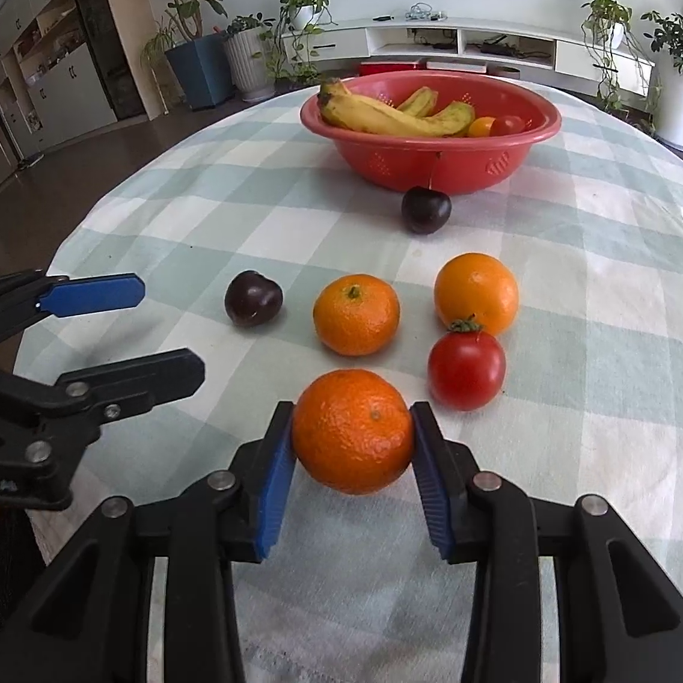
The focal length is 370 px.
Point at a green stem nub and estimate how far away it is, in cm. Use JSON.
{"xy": [355, 292], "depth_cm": 15.5}
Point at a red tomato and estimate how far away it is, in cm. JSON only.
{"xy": [466, 369], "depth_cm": 13.1}
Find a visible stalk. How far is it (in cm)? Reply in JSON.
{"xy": [431, 176], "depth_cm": 21.0}
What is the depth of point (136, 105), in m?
2.350
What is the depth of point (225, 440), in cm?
14.9
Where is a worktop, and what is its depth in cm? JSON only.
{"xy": [621, 323], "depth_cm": 15.6}
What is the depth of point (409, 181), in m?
0.223
